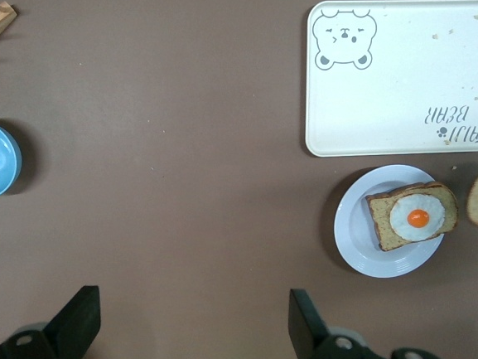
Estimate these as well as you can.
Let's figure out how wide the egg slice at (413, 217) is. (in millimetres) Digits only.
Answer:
100
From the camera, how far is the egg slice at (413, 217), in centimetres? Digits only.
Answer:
57.4
